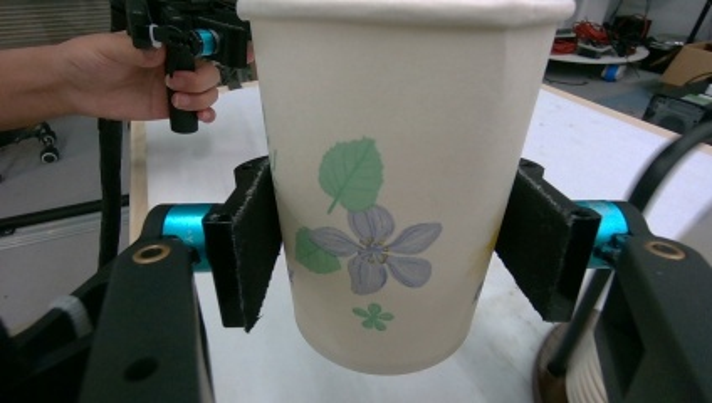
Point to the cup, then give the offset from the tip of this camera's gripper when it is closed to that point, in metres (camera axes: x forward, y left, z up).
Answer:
(378,183), offset (-0.041, 0.004, 0.010)

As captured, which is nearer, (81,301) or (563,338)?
(81,301)

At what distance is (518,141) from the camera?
7.5 centimetres

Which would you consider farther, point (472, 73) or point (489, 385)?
point (489, 385)

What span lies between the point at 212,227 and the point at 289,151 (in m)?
0.022

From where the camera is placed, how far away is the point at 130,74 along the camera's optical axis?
0.289m

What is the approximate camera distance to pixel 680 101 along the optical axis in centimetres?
125.0

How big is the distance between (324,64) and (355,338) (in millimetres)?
64

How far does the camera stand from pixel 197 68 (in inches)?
11.63

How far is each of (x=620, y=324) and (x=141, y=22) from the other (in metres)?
0.276

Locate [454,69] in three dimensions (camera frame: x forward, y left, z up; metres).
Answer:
(0.060, -0.016, 0.022)

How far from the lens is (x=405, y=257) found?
78 millimetres

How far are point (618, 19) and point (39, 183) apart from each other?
12.868ft

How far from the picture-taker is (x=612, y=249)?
0.073 meters

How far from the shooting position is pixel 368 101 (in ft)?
0.212

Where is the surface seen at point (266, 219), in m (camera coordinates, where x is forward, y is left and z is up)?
(0.088, 0.021, -0.004)

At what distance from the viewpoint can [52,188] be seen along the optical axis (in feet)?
4.754

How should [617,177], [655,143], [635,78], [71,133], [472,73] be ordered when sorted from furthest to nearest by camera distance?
[635,78] → [71,133] → [655,143] → [617,177] → [472,73]
